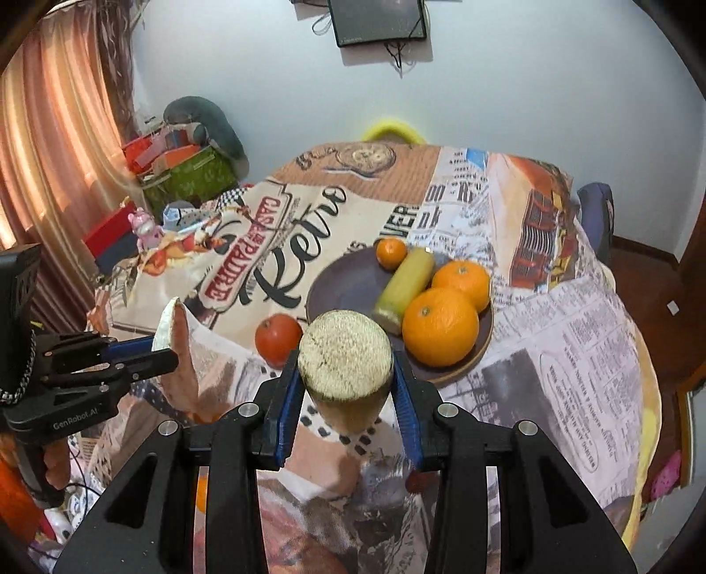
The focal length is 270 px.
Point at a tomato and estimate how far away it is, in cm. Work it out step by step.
Location: (278, 338)
Edge pixels: (262, 358), (291, 316)
Span in the image = sqrt((291 - 262)**2 + (358 - 316)**2) = 51 px
Physical span ~ 4.8 cm
Distance from the camera = focal length * physical span / span in the image = 270 * 4.8 / 51 = 25.4 cm
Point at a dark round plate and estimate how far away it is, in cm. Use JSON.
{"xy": [340, 283], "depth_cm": 31.2}
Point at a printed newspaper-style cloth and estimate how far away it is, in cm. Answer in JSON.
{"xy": [574, 353], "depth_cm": 20.0}
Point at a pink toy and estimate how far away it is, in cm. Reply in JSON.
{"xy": [148, 230], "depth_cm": 78.0}
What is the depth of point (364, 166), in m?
0.523
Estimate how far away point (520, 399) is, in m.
0.191
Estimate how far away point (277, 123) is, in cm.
125.1
